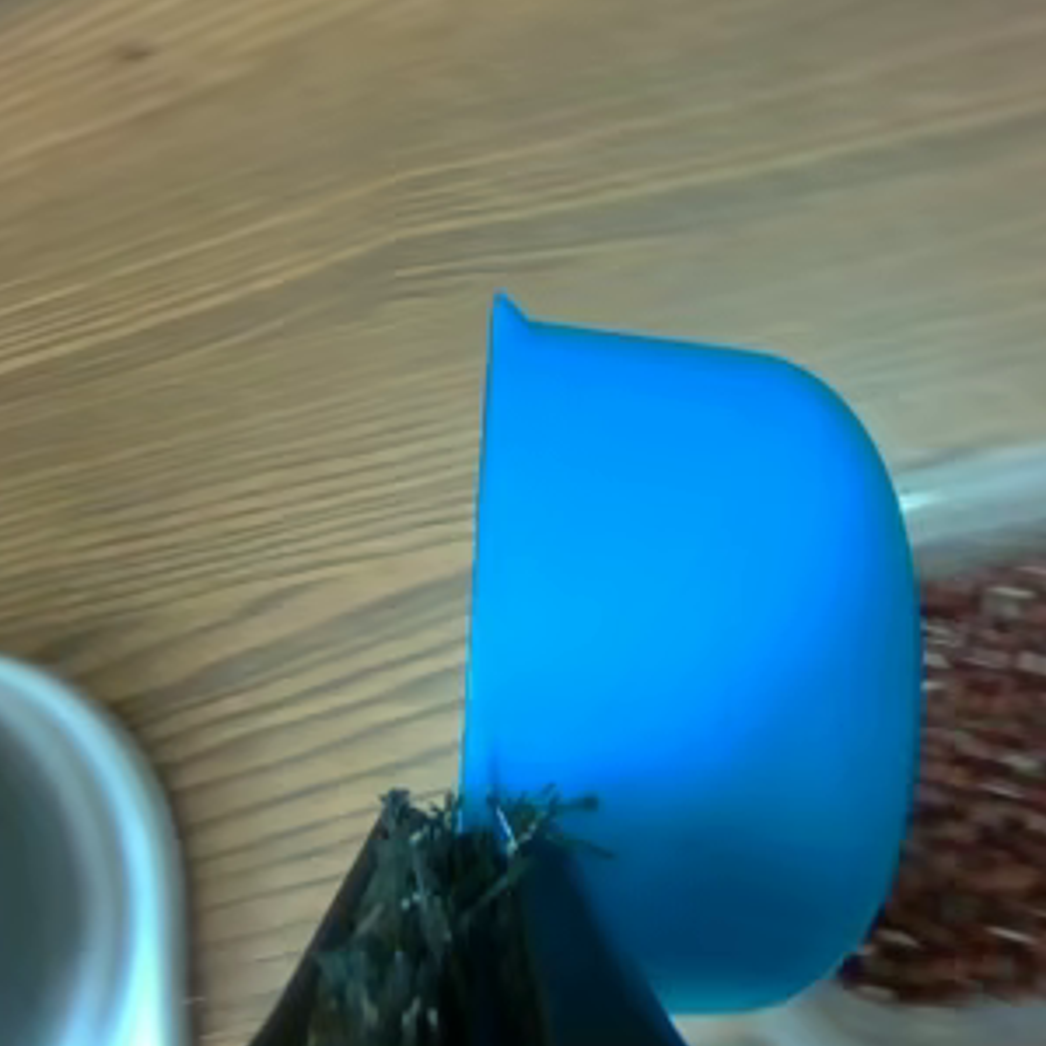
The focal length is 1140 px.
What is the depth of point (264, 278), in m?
0.363
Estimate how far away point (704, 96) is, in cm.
33.7
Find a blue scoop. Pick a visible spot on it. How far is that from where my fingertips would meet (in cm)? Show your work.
Where the fingertips would meet: at (494, 873), depth ≈ 9.5 cm
Blue scoop: at (697, 603), depth ≈ 10.6 cm
Forward = object depth − fingertip depth = 10.6 − 9.5 = 1.1 cm
Right of the fingertips ≈ 1.9 cm
Down from the fingertips ≈ -2.1 cm
Straight-line distance = √(forward² + right² + down²) = √(1.1² + 1.9² + (-2.1)²) = 3.0 cm
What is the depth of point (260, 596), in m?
0.334
